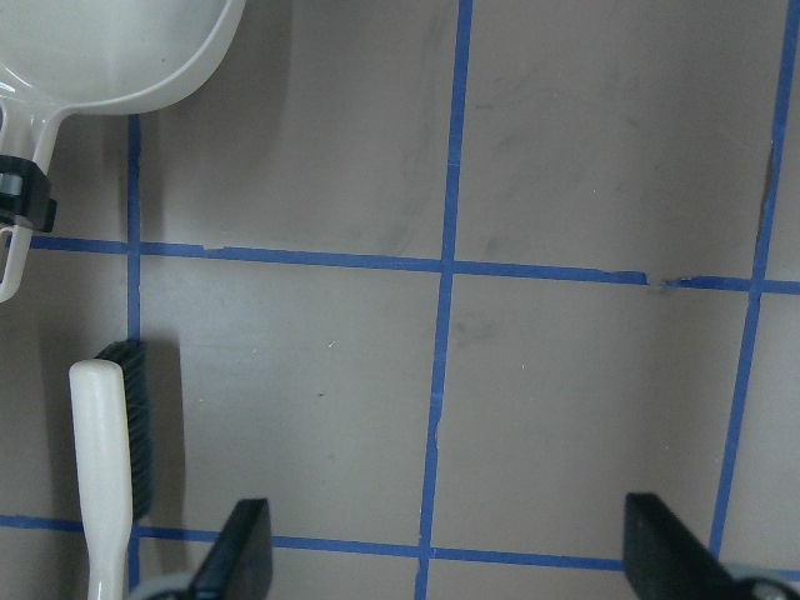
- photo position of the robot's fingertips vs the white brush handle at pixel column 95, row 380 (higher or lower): lower
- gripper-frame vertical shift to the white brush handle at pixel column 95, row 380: 2.5 cm down
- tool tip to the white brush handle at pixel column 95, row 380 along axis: 24.9 cm
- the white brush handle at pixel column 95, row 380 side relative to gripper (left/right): left
